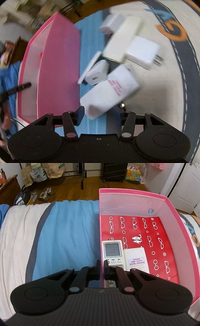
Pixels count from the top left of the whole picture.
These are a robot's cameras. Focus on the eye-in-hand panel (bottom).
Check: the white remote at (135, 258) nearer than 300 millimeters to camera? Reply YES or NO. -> YES
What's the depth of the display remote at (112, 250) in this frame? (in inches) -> The depth is 8.5 inches.
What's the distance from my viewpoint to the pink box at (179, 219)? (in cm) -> Its depth is about 16.7 centimeters.
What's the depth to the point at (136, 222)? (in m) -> It's roughly 0.262 meters from the lens.
